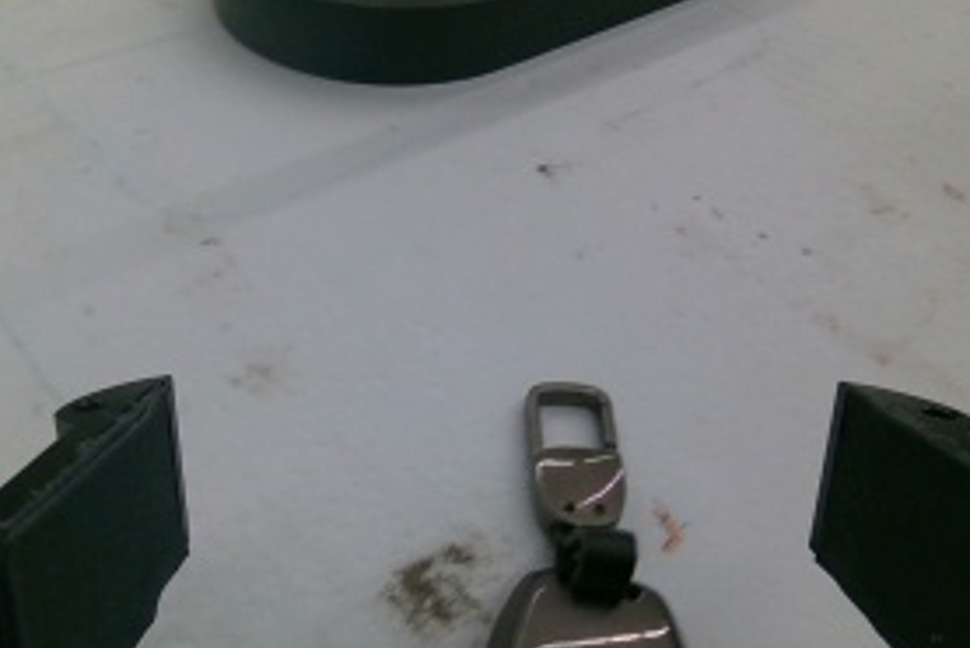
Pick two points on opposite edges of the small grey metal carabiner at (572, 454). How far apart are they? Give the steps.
True span ≈ 2.0 cm
Edge pixels: (530, 459), (614, 451)
Span in the image = √((614 - 530)² + (459 - 451)²) = 84 px
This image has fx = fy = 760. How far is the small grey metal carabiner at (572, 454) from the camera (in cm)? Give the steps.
Distance = focal length · true span / span in the image = 760 · 2.0 / 84 = 18.1 cm
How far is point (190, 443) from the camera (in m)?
0.18
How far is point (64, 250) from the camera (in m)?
0.23
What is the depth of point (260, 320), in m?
0.21
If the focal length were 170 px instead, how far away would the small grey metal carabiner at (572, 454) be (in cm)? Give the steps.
Distance = focal length · true span / span in the image = 170 · 2.0 / 84 = 4.0 cm
